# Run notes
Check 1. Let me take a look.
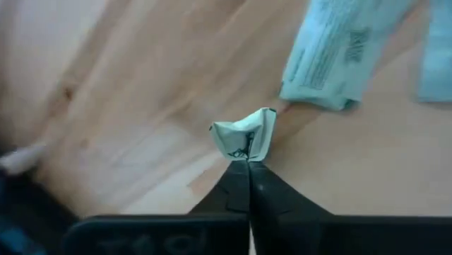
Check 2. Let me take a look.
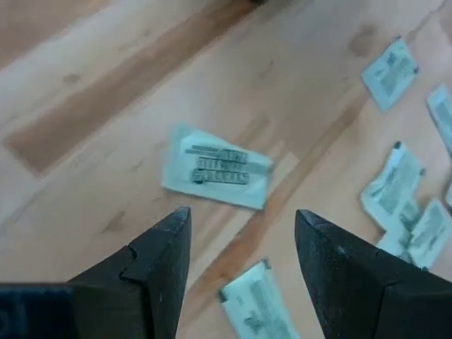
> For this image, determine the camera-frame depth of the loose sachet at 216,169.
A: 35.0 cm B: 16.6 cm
B
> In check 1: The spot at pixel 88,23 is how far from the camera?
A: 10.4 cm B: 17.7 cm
A
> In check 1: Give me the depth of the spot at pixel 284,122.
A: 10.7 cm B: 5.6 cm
A
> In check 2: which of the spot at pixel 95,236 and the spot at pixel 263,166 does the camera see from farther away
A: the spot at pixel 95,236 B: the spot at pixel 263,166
B
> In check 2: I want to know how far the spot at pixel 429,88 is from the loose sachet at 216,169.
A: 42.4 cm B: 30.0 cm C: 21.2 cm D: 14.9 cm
C
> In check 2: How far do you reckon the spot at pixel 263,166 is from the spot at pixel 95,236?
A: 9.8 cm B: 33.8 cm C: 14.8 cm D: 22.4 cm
A
